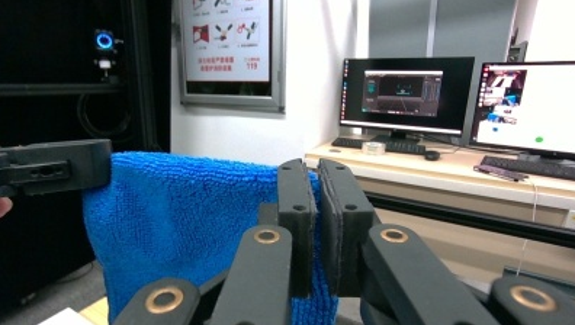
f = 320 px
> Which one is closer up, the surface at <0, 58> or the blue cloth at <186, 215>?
The blue cloth at <186, 215>.
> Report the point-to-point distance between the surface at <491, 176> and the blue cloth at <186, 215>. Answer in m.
1.250 metres.
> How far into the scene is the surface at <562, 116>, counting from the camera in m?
1.237 metres.
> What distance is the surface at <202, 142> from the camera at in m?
1.695 metres.
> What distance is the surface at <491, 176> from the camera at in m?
1.131 metres.
